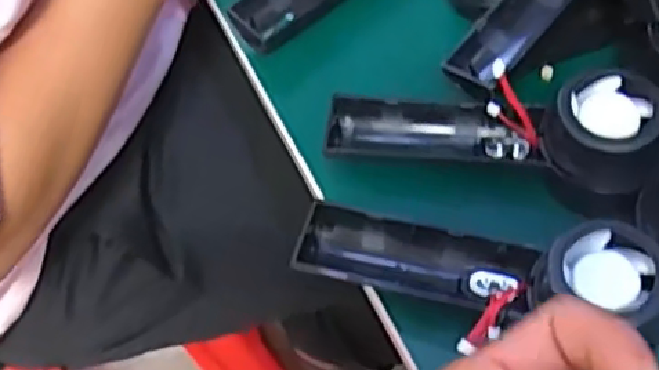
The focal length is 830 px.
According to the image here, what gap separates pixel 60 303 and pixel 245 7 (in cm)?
26.2

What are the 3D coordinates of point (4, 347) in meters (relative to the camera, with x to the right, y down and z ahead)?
(-0.232, 0.116, 0.610)

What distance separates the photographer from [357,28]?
0.494 m

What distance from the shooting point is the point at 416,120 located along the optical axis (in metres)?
0.421

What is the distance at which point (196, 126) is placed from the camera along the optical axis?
0.598 m

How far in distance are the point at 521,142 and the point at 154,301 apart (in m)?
0.310

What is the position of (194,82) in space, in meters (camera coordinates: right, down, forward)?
(-0.099, -0.076, 0.609)

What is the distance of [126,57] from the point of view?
483 millimetres

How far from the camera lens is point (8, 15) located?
42.9 cm

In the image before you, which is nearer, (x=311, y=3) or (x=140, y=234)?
(x=311, y=3)

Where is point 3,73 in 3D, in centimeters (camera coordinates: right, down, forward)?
(-17.0, -5.8, 43.5)

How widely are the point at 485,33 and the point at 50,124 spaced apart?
0.231 meters

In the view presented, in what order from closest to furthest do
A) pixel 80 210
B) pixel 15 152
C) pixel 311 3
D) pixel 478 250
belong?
pixel 478 250, pixel 15 152, pixel 311 3, pixel 80 210

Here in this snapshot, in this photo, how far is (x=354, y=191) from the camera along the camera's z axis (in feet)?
1.400

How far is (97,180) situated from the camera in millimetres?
562

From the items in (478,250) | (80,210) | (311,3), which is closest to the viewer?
(478,250)

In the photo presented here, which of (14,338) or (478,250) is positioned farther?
(14,338)

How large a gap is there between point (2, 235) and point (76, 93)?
83mm

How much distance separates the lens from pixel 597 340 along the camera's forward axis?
0.235 meters

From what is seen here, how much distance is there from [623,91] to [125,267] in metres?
0.360

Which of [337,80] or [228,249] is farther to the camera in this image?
[228,249]

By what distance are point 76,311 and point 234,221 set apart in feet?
0.414

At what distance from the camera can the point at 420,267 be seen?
38.4 centimetres
